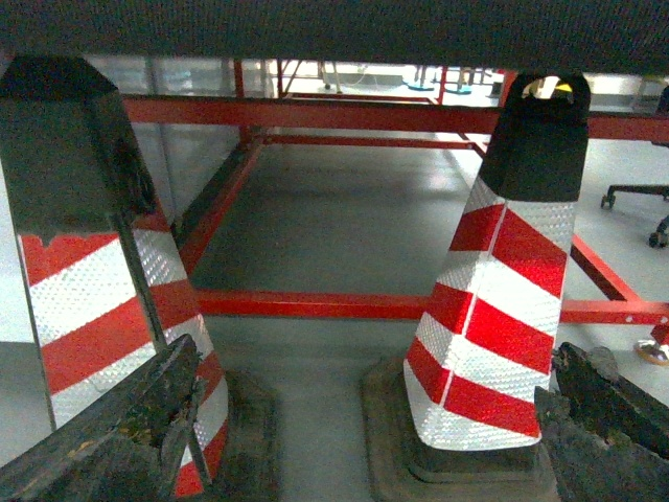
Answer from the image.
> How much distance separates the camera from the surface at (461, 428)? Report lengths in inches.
25.4 in
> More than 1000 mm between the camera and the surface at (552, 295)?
No
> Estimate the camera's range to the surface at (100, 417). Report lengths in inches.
2.8 in
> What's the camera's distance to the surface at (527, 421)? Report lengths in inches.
25.6 in
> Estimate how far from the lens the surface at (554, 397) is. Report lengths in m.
0.098 m
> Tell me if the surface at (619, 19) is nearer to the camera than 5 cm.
No
